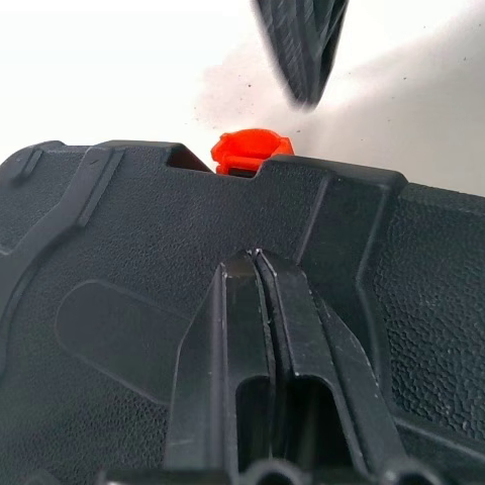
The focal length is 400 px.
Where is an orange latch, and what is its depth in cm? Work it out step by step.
Pixel: (238, 152)
Edge pixels: (213, 158), (290, 143)
Size in the image = sqrt((290 - 213)^2 + (158 - 143)^2) = 78 px
Physical size: about 3.0 cm
Distance from the camera = focal length * physical size / size in the image = 400 * 3.0 / 78 = 15.4 cm
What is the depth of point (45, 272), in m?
0.14
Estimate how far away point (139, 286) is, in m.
0.12
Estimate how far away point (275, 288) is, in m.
0.07
